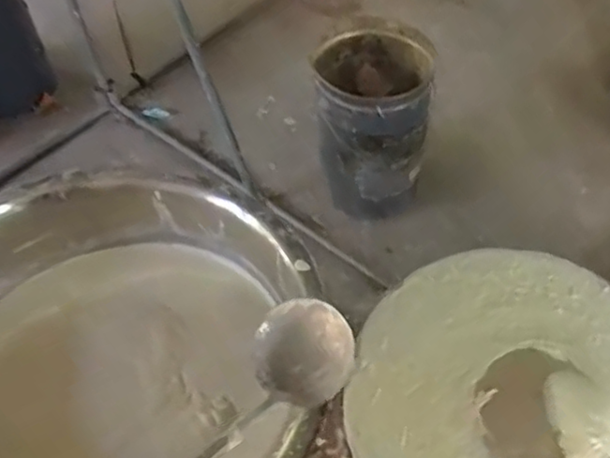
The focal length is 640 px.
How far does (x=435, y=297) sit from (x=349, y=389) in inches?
5.97

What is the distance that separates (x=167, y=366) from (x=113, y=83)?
1482 millimetres

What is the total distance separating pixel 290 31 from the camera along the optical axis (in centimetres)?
210.2

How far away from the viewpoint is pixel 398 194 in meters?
1.780

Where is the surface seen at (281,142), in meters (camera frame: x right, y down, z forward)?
(-0.056, -0.257, 2.030)

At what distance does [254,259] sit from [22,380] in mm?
350

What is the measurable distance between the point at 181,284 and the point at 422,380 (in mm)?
448

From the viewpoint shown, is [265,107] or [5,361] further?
[265,107]

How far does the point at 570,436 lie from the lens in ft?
2.026

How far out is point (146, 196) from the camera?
3.284ft

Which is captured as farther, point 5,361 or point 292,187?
point 292,187

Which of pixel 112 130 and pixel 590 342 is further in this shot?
pixel 112 130

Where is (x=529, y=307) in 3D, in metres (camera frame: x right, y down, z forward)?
(0.270, 0.093, 0.724)

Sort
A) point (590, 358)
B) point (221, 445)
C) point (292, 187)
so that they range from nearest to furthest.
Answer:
1. point (221, 445)
2. point (590, 358)
3. point (292, 187)

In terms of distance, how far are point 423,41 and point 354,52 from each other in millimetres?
177

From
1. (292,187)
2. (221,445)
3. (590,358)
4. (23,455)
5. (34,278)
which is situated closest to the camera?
(221,445)

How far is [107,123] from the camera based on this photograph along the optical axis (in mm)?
2149

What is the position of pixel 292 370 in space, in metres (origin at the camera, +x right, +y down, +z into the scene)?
(-0.009, 0.132, 0.593)

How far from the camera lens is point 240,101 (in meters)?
2.063

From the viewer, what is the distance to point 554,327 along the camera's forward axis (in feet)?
2.313

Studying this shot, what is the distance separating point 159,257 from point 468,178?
1.264 meters

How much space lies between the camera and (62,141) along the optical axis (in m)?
2.136

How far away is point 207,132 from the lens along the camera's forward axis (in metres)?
1.958
